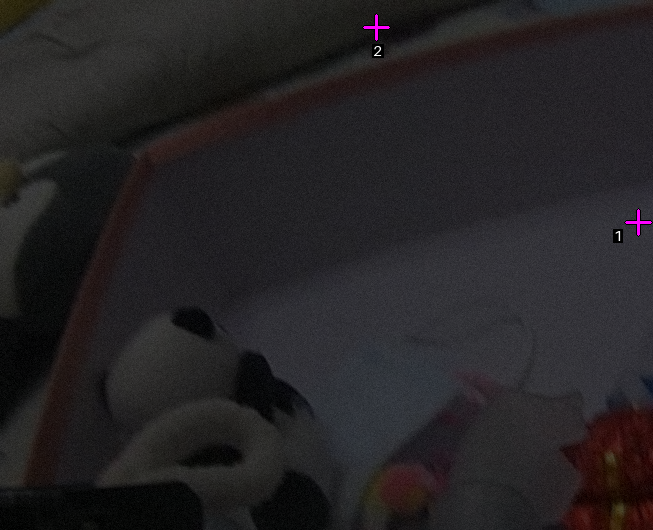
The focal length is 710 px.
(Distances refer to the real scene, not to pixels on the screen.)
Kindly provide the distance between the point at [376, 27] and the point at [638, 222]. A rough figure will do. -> ~37 centimeters
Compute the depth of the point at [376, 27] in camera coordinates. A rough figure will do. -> ~65 centimeters
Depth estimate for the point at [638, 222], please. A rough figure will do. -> ~37 centimeters
